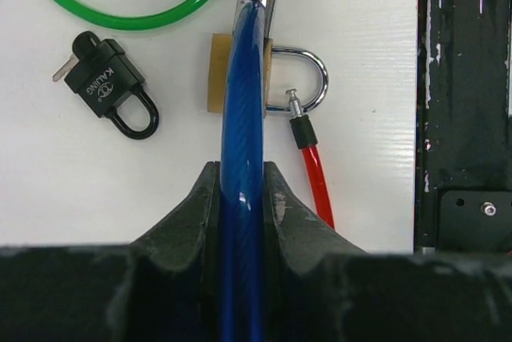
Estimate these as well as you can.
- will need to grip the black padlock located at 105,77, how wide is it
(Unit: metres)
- About 0.052m.
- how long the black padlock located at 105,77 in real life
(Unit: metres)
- About 0.111m.
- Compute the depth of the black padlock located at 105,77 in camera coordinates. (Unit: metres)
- About 0.351m.
